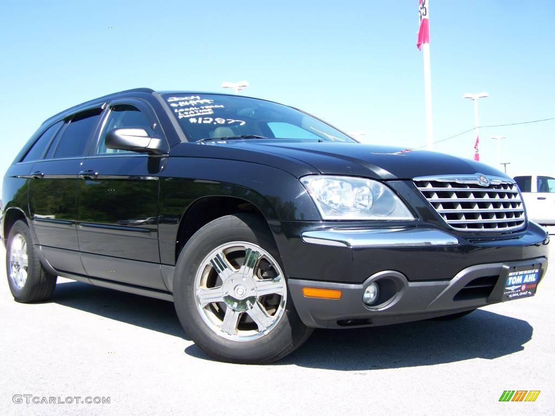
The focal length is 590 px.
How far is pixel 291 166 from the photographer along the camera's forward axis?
307cm

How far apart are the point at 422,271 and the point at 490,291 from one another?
529 millimetres

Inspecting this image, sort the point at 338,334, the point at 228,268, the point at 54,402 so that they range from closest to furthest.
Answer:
the point at 54,402, the point at 228,268, the point at 338,334

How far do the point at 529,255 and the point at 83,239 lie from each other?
121 inches

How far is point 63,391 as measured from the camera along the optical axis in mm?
2941

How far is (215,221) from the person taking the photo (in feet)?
11.1

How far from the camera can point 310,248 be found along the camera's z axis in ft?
9.51

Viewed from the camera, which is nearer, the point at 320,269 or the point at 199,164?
the point at 320,269

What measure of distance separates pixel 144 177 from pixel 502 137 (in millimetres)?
48514

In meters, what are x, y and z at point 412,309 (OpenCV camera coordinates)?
(0.68, 0.51, 2.96)

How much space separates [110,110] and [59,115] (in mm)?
1254

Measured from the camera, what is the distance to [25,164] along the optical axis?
5.64 m

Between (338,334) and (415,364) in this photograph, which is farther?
(338,334)

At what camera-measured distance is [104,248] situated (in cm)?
419

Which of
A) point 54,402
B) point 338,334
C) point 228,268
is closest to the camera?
point 54,402

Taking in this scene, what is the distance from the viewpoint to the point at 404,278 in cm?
289

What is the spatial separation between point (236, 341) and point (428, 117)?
18110mm

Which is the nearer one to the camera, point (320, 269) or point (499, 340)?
point (320, 269)

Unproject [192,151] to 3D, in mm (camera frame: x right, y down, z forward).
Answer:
(-526, -349, 3635)

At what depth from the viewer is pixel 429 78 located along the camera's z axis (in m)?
20.2

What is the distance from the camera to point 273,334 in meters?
3.14

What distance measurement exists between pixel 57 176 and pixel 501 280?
11.6 feet

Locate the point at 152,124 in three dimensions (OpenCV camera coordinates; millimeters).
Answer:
(-877, -585, 4121)
